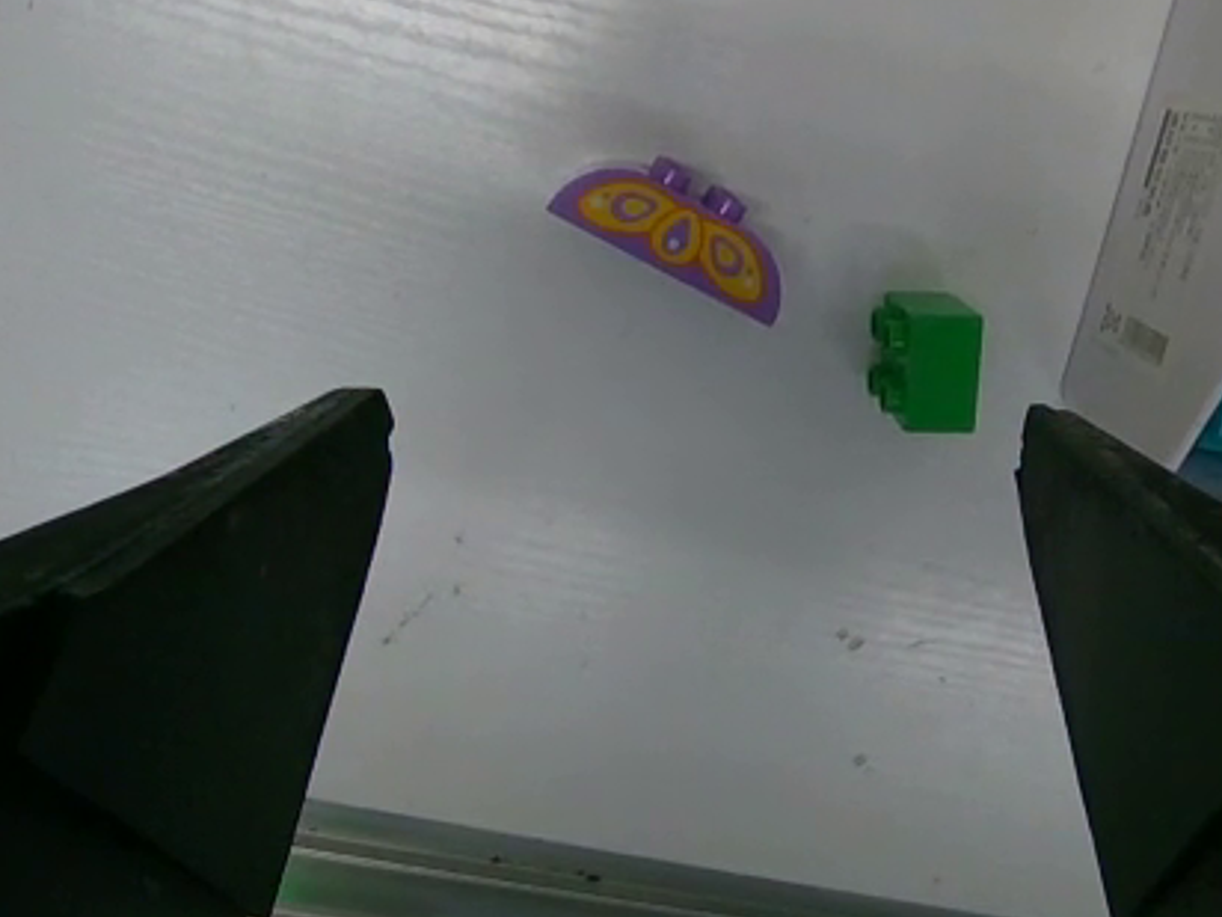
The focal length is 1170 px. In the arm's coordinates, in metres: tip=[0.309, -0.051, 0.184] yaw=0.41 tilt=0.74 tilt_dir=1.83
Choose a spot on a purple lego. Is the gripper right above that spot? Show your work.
Purple lego: pixel (642, 212)
Where the gripper would land: (644, 262)
Gap right in the picture ≈ -0.001 m
Gap up in the picture ≈ 0.017 m
Picture right, in the arm's axes = (cos(yaw), sin(yaw)) = (cos(0.41), sin(0.41)) = (0.917, 0.399)
Picture up, in the arm's axes = (-sin(yaw), cos(yaw)) = (-0.399, 0.917)
Move = gap right · picture right + gap up · picture up = -0.001 · (0.917, 0.399) + 0.017 · (-0.399, 0.917) = (-0.008, 0.015) m
Target = tip + move = (0.309, -0.051) + (-0.008, 0.015) = (0.301, -0.036) m
Length of the move = √((-0.008)² + 0.015²) = 0.017 m
Lined up (within 0.02 m)? 0.017 < 0.02, so yes
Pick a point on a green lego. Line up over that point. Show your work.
Green lego: pixel (926, 375)
Where the gripper would land: (644, 262)
Gap right in the picture ≈ 0.072 m
Gap up in the picture ≈ -0.026 m
Picture right, in the arm's axes = (cos(yaw), sin(yaw)) = (cos(0.41), sin(0.41)) = (0.917, 0.399)
Picture up, in the arm's axes = (-sin(yaw), cos(yaw)) = (-0.399, 0.917)
Move = gap right · picture right + gap up · picture up = 0.072 · (0.917, 0.399) + (-0.026) · (-0.399, 0.917) = (0.076, 0.005) m
Target = tip + move = (0.309, -0.051) + (0.076, 0.005) = (0.385, -0.046) m
Length of the move = √(0.076² + 0.005²) = 0.076 m
Lined up before moving (within 0.02 m)? 0.076 ≥ 0.02, so no
